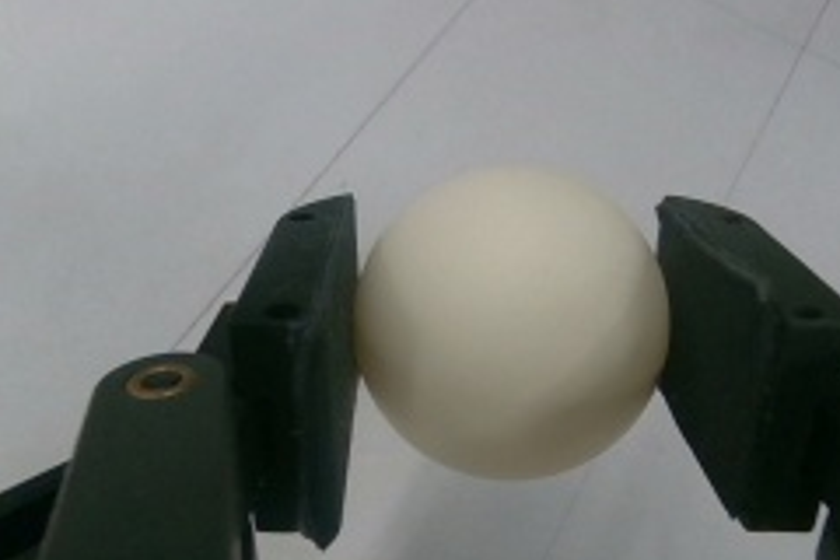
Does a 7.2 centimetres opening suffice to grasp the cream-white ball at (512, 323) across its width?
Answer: yes
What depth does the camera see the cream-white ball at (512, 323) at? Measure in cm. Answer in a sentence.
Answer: The range from the camera to the cream-white ball at (512, 323) is 9.3 centimetres.
